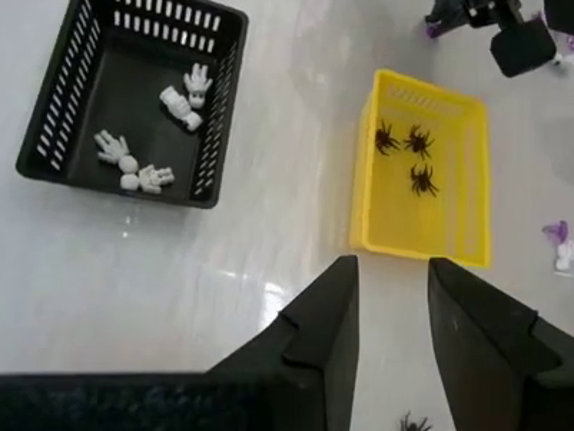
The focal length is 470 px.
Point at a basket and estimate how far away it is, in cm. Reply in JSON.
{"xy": [421, 226], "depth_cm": 41.6}
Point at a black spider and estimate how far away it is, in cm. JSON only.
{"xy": [414, 430], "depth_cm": 36.5}
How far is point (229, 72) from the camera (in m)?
0.341
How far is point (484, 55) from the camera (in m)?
0.518
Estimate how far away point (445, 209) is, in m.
0.427
